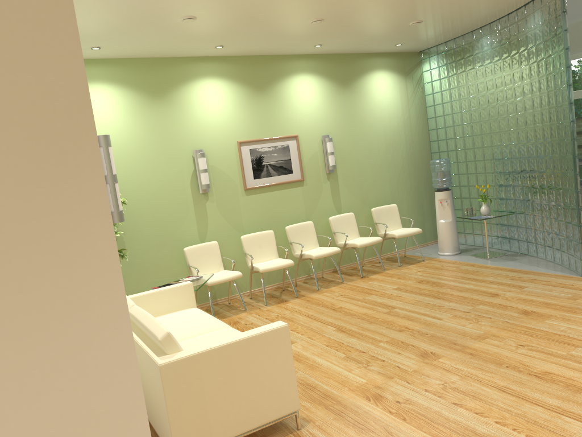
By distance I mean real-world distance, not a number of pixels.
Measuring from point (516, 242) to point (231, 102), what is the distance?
462 cm

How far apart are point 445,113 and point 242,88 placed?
352 centimetres

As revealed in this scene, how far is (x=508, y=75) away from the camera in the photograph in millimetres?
7041

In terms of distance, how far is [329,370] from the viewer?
4290mm

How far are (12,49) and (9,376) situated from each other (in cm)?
139

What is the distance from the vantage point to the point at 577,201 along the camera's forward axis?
5.78 meters

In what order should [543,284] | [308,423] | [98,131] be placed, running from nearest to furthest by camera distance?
[308,423] → [543,284] → [98,131]

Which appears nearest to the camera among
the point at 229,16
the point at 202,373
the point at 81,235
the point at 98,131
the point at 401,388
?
the point at 81,235

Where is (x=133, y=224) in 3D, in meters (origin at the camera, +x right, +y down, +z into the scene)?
(-2.00, 0.08, 6.41)

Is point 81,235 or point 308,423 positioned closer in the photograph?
point 81,235

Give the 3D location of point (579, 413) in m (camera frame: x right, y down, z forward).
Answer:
(1.79, 1.21, 3.13)

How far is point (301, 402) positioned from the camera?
3.80 m

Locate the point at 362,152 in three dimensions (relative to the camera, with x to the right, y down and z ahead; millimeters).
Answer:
(1153, -1070, 8147)

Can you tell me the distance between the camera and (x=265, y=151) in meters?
7.29

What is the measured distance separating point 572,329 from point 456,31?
15.7 ft

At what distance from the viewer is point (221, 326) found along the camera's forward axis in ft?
13.9

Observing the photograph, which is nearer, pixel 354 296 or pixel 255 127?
pixel 354 296

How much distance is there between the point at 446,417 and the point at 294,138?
500 cm

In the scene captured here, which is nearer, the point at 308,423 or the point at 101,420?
the point at 101,420

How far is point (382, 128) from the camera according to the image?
27.4 feet

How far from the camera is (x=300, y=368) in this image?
441 cm

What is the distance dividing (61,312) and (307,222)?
17.8 ft

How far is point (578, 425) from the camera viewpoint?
3.02 metres
